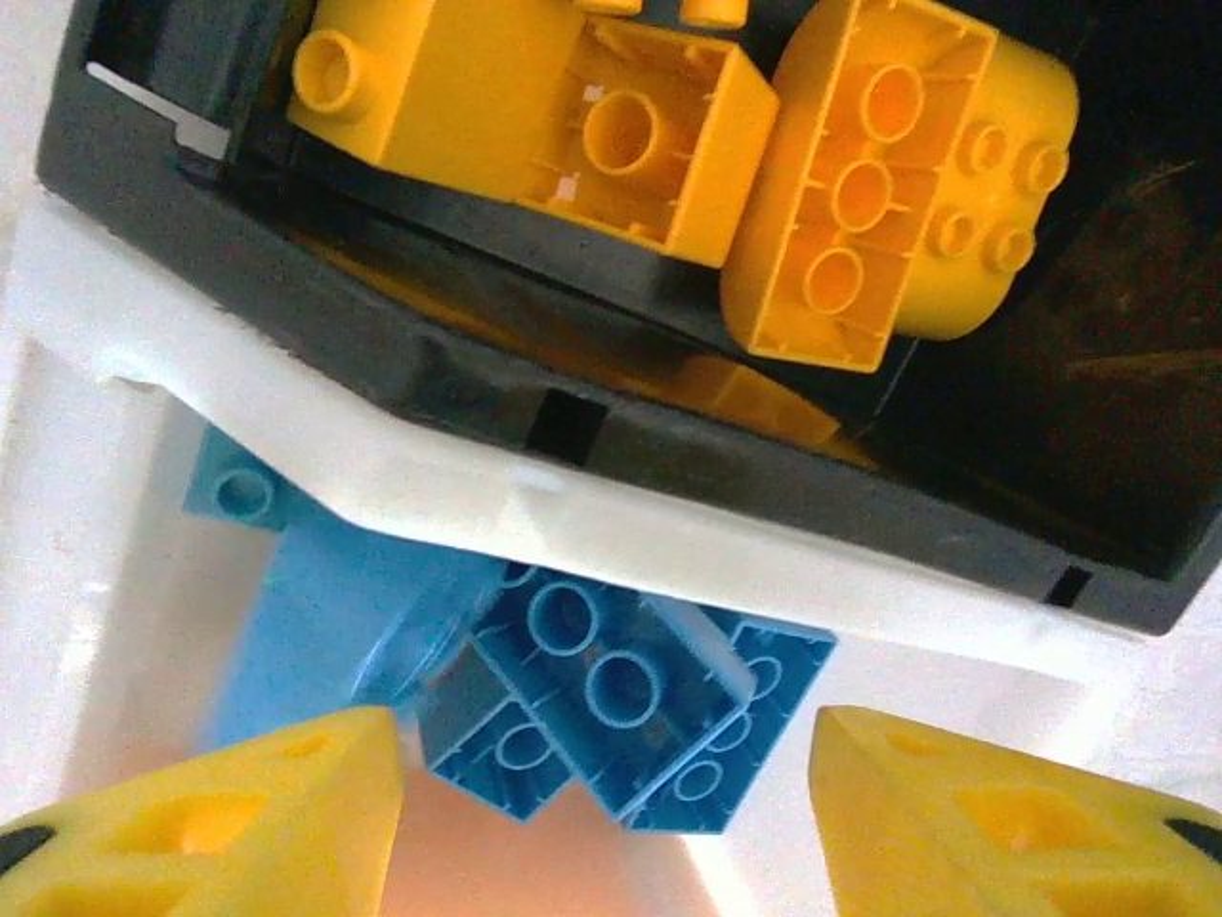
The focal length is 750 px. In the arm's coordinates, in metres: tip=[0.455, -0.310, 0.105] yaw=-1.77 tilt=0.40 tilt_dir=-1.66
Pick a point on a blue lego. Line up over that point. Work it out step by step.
Blue lego: pixel (611, 698)
Spot straight below the gripper: (514, 585)
Offset right in the picture ≈ 0.012 m
Offset up in the picture ≈ -0.019 m
Picture right, in the arm's axes = (cos(yaw), sin(yaw)) = (cos(-1.77), sin(-1.77)) = (-0.198, -0.980)
Picture up, in the arm's axes = (-sin(yaw), cos(yaw)) = (0.980, -0.198)
Move = offset right × picture right + offset up × picture up = 0.012 × (-0.198, -0.980) + (-0.019) × (0.980, -0.198) = (-0.021, -0.008) m
Target = tip + move = (0.455, -0.310) + (-0.021, -0.008) = (0.434, -0.318) m
Length of the move = √((-0.021)² + (-0.008)²) = 0.022 m
Lined up already (within 0.02 m)? 0.022 ≥ 0.02, so no
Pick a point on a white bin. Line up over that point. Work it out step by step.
White bin: pixel (287, 421)
Spot straight below the gripper: (514, 585)
Offset right in the picture ≈ -0.030 m
Offset up in the picture ≈ 0.043 m
Picture right, in the arm's axes = (cos(yaw), sin(yaw)) = (cos(-1.77), sin(-1.77)) = (-0.198, -0.980)
Picture up, in the arm's axes = (-sin(yaw), cos(yaw)) = (0.980, -0.198)
Move = offset right × picture right + offset up × picture up = -0.030 × (-0.198, -0.980) + 0.043 × (0.980, -0.198) = (0.048, 0.021) m
Target = tip + move = (0.455, -0.310) + (0.048, 0.021) = (0.503, -0.289) m
Length of the move = √(0.048² + 0.021²) = 0.052 m
Lined up already (within 0.02 m)? 0.052 ≥ 0.02, so no
